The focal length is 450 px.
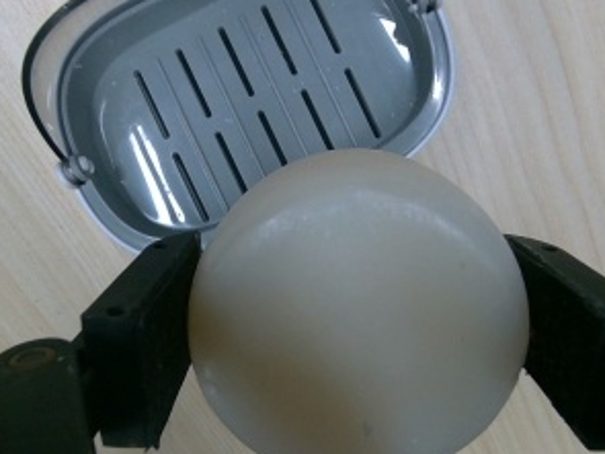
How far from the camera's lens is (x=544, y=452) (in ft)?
0.844

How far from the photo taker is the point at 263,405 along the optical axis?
0.252ft

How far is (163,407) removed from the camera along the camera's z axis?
0.074 metres

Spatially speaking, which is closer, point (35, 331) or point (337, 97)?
point (337, 97)

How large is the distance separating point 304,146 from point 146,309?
0.428 feet

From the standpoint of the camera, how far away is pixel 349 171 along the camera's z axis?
0.237 ft

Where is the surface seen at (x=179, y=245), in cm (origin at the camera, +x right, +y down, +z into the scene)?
(-2.5, 0.4, 9.0)

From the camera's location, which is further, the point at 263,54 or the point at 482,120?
the point at 482,120

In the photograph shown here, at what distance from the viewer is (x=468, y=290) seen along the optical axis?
7.1 centimetres

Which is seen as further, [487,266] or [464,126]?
[464,126]

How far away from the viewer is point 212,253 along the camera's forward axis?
0.075m

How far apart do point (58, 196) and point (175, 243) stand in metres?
0.130

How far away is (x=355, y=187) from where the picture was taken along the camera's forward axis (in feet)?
0.228

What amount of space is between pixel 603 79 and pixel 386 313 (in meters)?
0.191

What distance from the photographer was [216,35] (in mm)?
173

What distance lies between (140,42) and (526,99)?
0.536ft

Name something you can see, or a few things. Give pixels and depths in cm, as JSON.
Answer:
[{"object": "grey slotted soap dish", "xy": [236, 85], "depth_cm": 17.9}, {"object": "smooth cream-white ball", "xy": [355, 311], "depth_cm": 7.1}]

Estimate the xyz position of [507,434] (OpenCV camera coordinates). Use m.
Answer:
(0.118, 0.119, 0.251)
